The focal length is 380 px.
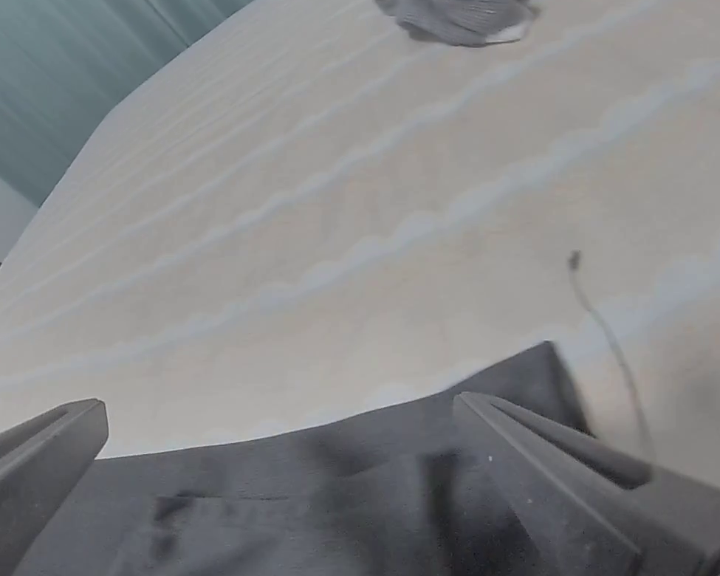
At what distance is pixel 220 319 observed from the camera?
8.39 inches

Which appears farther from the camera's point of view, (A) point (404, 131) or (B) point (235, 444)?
(A) point (404, 131)

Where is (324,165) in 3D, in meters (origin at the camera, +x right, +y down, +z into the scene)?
(-0.022, -0.081, 0.245)

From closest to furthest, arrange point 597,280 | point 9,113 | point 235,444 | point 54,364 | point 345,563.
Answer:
point 345,563
point 597,280
point 235,444
point 54,364
point 9,113

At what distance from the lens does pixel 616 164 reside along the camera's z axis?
0.15 metres

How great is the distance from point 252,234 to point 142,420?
135 mm

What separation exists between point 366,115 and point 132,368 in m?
0.24

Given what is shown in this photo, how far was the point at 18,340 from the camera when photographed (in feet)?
1.17

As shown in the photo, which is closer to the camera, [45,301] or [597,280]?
[597,280]

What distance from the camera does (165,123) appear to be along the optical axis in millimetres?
529

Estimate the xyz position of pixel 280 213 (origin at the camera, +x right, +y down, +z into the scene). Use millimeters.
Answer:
(-50, -48, 240)

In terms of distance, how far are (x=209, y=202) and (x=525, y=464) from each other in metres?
0.29

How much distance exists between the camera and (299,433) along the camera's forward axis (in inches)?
5.80

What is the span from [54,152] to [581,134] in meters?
2.33

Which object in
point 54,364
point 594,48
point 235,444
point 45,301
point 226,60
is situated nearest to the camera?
point 235,444

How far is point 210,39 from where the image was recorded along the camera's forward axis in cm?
86.1

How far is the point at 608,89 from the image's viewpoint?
0.16 meters

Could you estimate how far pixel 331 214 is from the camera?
216 mm

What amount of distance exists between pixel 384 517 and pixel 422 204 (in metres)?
0.14

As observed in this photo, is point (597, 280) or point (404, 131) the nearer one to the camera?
point (597, 280)

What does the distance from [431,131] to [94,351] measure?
0.29 metres

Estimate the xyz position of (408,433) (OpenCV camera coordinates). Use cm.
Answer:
(1.7, 4.7, 12.6)

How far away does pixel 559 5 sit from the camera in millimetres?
213
